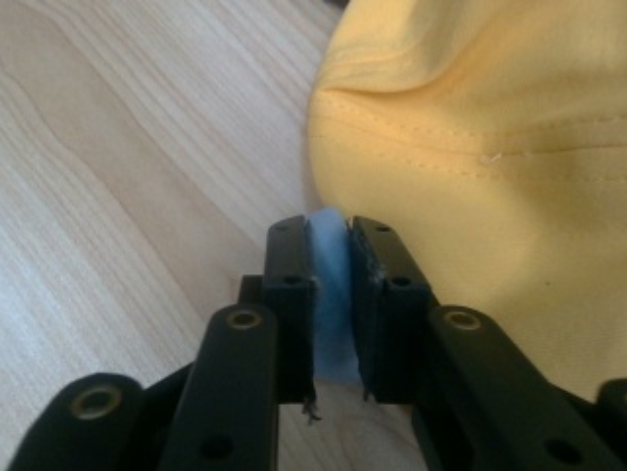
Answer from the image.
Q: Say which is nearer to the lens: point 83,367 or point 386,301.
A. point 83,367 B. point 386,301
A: B.
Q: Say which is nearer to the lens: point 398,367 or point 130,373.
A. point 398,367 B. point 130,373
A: A.
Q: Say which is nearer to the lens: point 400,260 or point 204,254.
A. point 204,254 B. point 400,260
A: B.
